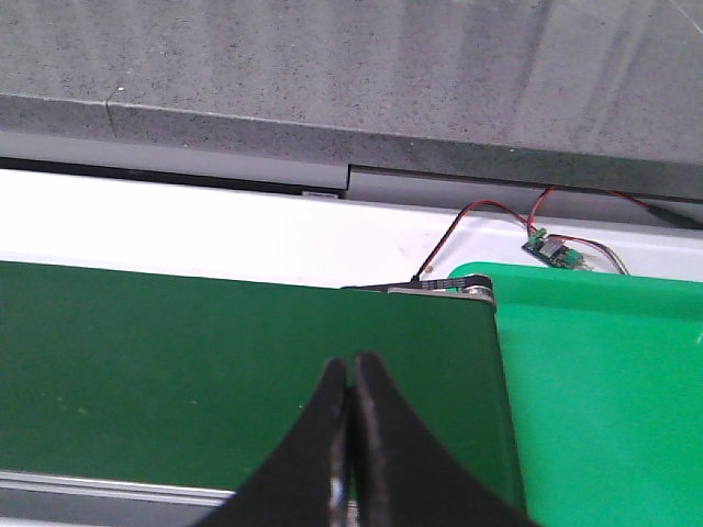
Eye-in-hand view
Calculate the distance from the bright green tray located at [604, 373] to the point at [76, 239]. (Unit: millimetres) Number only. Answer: 468
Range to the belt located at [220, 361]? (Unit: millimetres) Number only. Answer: 339
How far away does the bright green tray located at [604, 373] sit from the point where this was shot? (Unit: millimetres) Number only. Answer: 430
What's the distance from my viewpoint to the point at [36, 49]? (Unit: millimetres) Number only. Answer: 557
